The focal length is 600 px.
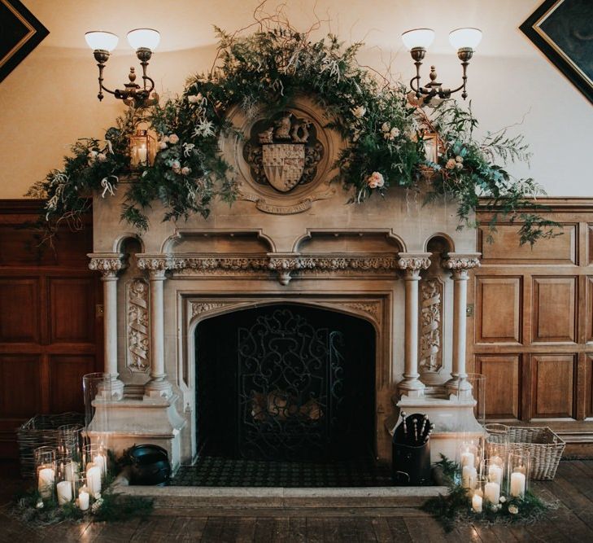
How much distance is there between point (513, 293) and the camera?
16.4 ft

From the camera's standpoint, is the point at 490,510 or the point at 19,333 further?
the point at 19,333

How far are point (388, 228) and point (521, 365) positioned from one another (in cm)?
175

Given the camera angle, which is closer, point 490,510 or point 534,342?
point 490,510

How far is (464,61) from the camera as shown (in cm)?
434

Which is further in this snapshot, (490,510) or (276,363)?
(276,363)

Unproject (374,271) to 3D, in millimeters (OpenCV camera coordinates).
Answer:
(606, 0, 4637)

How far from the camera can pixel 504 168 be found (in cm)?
490

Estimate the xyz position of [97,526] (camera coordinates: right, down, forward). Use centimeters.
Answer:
(-125, 160, 374)

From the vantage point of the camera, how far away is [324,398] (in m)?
4.88

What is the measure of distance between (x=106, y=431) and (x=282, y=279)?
5.72 feet

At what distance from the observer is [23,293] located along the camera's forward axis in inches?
198

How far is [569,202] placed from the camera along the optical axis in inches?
192

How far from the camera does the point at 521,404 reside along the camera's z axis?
199 inches

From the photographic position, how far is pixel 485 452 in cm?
420

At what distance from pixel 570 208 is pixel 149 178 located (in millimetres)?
3375

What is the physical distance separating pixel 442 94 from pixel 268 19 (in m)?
1.52

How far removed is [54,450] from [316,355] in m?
2.06

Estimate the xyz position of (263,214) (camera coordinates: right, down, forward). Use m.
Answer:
(-0.25, -0.42, 4.45)

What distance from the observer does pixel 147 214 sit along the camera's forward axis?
14.7 ft

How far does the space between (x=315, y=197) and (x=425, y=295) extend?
1.18m
